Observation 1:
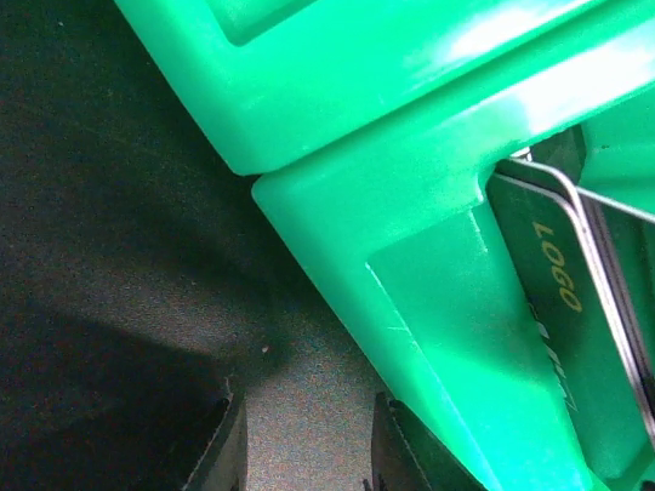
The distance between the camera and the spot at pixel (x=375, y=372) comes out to 12.6 centimeters.
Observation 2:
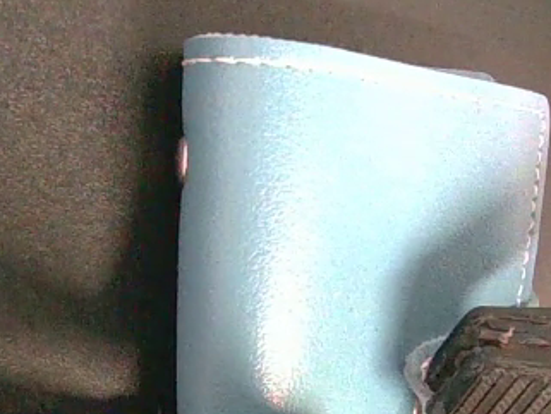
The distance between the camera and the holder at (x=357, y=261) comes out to 9.6 centimeters.
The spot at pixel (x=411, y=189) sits 10.2 centimeters from the camera.
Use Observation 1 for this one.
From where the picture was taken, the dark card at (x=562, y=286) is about 6.4 centimeters away.
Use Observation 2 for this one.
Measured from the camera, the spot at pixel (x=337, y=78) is 9.1 centimeters away.
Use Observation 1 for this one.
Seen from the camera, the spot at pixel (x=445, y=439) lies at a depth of 9.2 centimeters.
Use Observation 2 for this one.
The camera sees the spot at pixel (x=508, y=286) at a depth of 12.2 centimeters.
